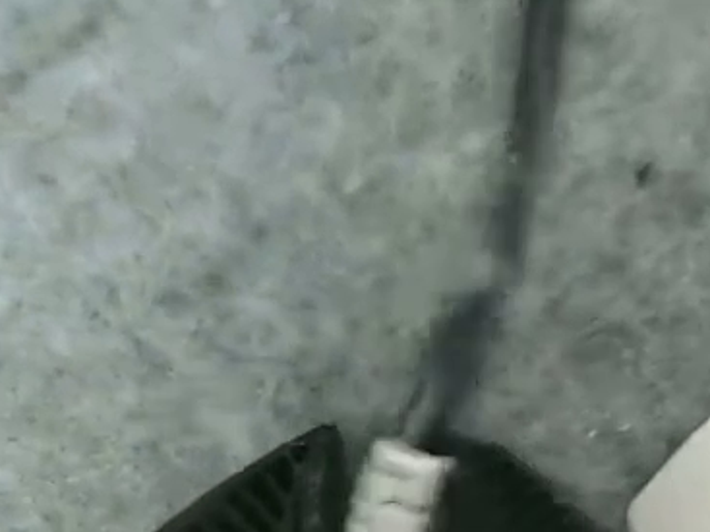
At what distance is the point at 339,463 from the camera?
0.379 feet

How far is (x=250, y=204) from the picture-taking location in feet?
0.375

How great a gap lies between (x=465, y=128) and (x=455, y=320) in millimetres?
25

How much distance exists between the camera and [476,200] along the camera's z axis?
112 mm

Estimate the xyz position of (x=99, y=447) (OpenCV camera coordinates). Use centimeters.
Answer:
(-3.5, 2.5, 12.2)

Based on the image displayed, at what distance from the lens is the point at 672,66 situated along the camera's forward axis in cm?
10.7

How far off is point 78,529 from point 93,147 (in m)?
0.053

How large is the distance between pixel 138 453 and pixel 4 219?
0.035 meters

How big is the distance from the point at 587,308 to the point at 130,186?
6.1 cm

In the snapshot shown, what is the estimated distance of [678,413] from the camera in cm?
11.3

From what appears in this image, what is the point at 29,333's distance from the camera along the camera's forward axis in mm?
120

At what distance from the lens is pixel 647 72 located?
10.8 cm

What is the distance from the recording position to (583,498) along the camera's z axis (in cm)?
11.6

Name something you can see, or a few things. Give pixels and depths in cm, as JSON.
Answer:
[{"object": "grey carpet", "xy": [14, 144], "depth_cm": 11.6}]

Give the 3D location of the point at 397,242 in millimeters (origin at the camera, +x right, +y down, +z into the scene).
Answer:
(6, -3, 113)
